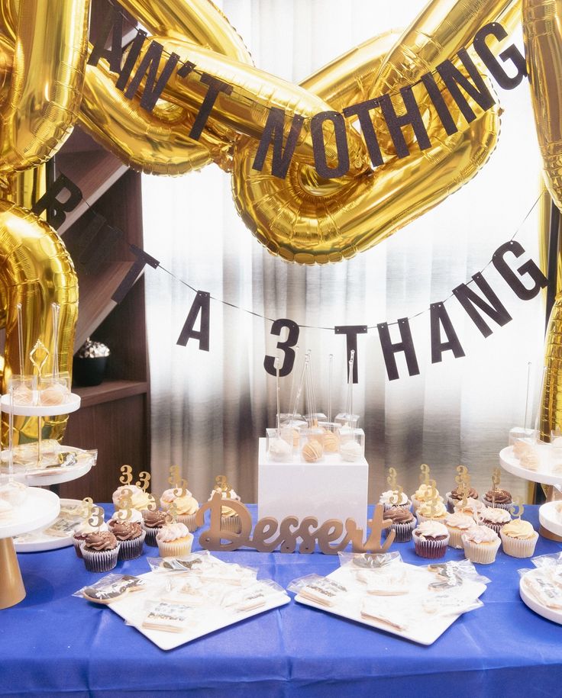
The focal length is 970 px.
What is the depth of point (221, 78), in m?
1.83
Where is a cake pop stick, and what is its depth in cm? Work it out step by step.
Pixel: (20, 338)
Opposite edges: (19, 303), (22, 374)
Size in the image = √((22 − 19)² + (374 − 303)²) = 71 px
True size ≈ 14.4 cm
Distance from the camera = focal length × true size / size in the image = 970 × 14.4 / 71 = 196.7 cm
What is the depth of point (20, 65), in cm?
181.3
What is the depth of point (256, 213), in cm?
194.8
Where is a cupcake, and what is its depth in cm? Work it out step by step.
Pixel: (227, 511)
Opposite edges: (229, 488), (229, 530)
Size in the image = 530 − 488 = 42 px
True size ≈ 8.2 cm
Distance from the camera = focal length × true size / size in the image = 970 × 8.2 / 42 = 189.4 cm
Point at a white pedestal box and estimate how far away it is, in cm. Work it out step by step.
Pixel: (312, 488)
Opposite edges: (257, 484), (367, 493)
Size in the image = √((367 − 257)² + (493 − 484)²) = 110 px
True size ≈ 21.2 cm
Distance from the camera = focal length × true size / size in the image = 970 × 21.2 / 110 = 186.9 cm
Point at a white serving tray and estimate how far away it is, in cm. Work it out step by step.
Pixel: (418, 590)
Opposite edges: (295, 598), (479, 595)
Size in the image = √((479 − 295)² + (598 − 595)²) = 184 px
True size ≈ 30.9 cm
Distance from the camera = focal length × true size / size in the image = 970 × 30.9 / 184 = 162.9 cm
